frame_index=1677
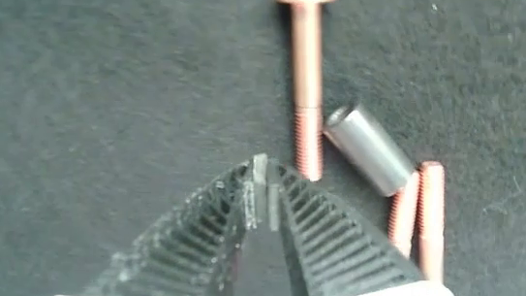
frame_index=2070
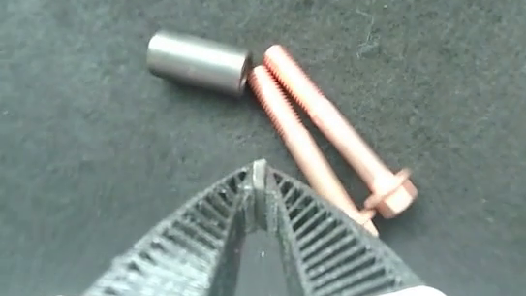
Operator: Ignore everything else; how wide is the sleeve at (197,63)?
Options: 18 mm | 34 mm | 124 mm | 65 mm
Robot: 18 mm
